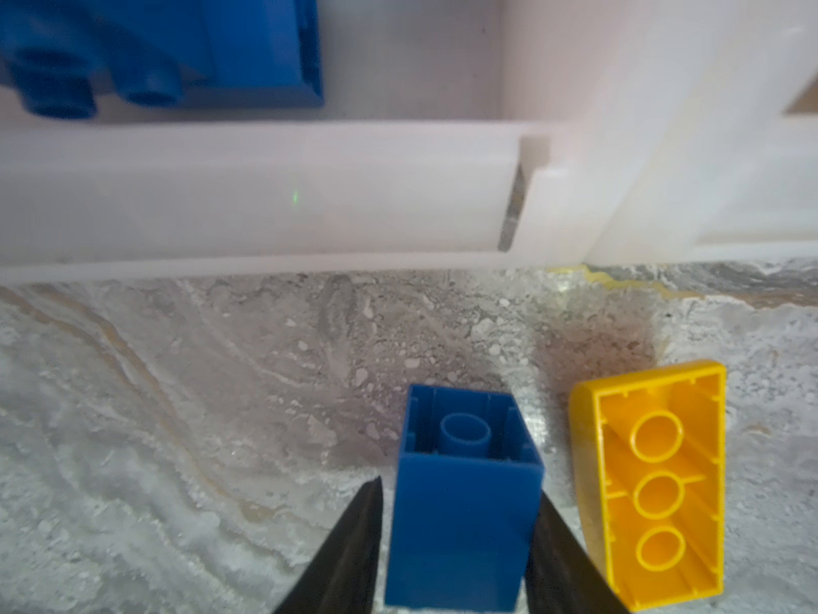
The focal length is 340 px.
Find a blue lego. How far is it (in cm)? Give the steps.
Location: (470, 472)
Edges: (395, 494), (538, 509)
Size in pixels = √((538 − 395)² + (509 − 494)²) = 144 px
Real size ≈ 3.1 cm
Distance = focal length × real size / size in pixels = 340 × 3.1 / 144 = 7.3 cm
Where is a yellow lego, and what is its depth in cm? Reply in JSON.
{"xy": [646, 420], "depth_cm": 8.6}
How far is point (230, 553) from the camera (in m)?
0.112
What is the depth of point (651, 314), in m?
0.101
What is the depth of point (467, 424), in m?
0.090
